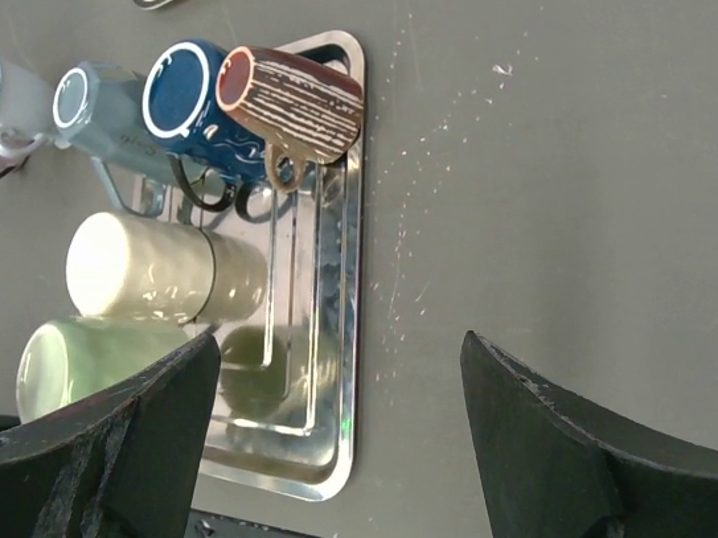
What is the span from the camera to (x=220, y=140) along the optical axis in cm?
37.0

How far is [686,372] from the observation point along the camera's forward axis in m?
0.264

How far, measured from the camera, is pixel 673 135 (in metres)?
0.279

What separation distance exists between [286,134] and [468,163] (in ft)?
0.399

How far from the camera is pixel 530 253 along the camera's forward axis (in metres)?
0.311

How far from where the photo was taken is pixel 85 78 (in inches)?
15.04

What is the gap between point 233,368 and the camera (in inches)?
16.73

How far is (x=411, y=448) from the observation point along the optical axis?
0.337 metres

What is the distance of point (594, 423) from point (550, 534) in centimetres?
2.0

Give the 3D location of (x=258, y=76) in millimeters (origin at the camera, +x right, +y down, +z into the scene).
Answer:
(-61, -118, 316)

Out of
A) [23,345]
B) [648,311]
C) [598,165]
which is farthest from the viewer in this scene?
[23,345]

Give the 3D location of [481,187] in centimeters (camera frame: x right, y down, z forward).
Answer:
(7.8, -5.2, 33.2)

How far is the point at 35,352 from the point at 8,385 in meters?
0.352

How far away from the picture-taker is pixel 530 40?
32.6cm

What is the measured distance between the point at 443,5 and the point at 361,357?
0.252 metres

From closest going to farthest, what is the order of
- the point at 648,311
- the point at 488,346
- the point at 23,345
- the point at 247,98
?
the point at 488,346, the point at 648,311, the point at 247,98, the point at 23,345

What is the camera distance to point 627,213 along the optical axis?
28.6cm

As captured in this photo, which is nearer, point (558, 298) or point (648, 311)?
point (648, 311)

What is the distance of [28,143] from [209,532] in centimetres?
44.2

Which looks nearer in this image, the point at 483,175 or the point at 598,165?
the point at 598,165

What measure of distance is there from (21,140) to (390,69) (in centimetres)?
41.4

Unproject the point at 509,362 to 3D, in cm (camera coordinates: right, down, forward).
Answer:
(3.5, 2.2, 11.9)

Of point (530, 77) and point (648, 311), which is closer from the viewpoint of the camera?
point (648, 311)
